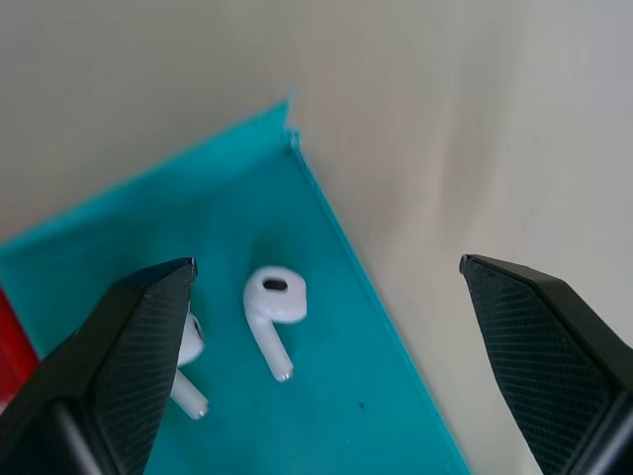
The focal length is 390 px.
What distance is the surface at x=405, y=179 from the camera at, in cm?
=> Around 13.2 centimetres.
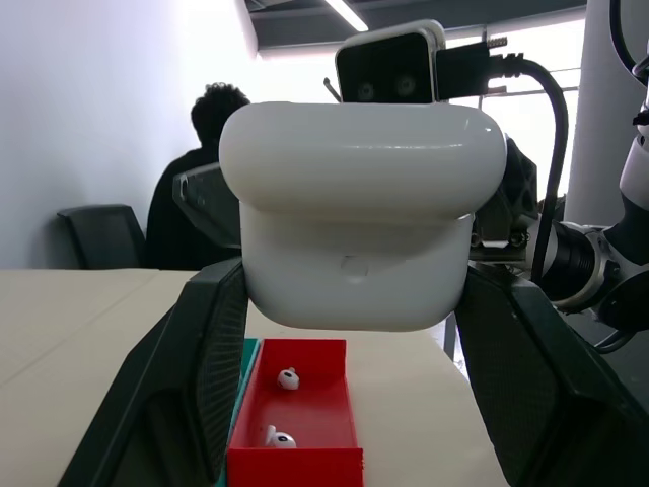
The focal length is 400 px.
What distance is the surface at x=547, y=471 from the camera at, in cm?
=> Around 6.3 centimetres.
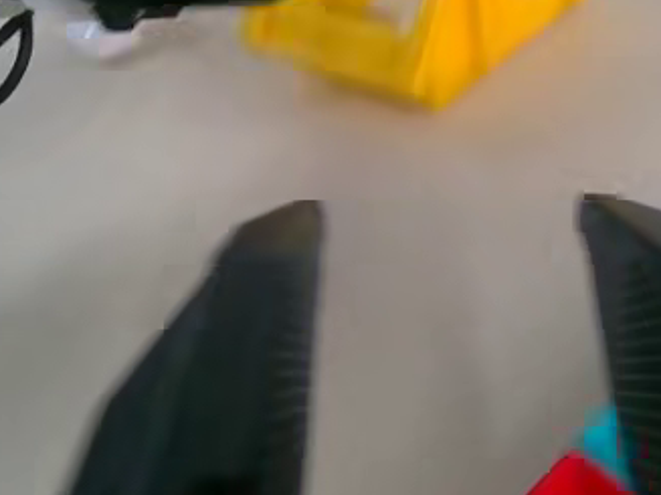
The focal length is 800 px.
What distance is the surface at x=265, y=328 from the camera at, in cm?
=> Around 7.1 centimetres.
